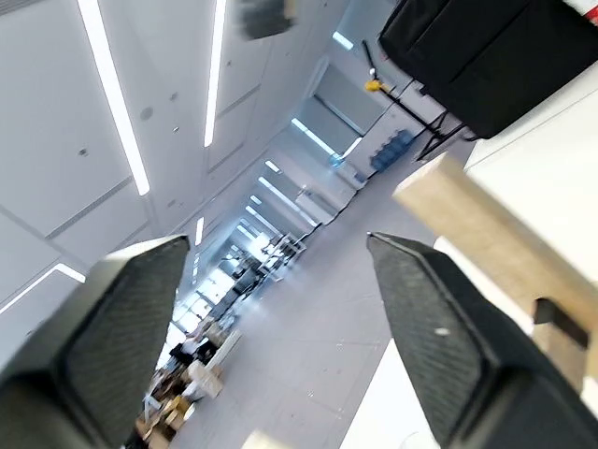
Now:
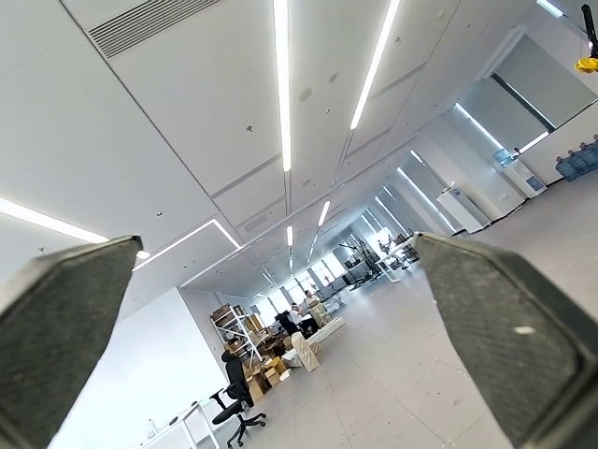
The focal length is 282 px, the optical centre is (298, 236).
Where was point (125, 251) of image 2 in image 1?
on the gripper
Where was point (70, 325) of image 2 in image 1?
on the gripper
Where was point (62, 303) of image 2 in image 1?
on the gripper
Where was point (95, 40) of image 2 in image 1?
out of view
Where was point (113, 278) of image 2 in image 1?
on the gripper
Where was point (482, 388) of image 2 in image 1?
on the gripper
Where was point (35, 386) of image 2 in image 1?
on the gripper
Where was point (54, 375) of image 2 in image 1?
on the gripper
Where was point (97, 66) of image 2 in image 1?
out of view
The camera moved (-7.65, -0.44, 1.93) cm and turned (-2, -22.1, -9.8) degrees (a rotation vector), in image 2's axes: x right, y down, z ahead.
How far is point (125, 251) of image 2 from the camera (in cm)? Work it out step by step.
Match in image 1: it moves with the camera, so can't triangulate
Depth ~ 8.3 cm
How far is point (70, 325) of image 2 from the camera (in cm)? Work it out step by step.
Match in image 1: it moves with the camera, so can't triangulate
Depth ~ 6.4 cm
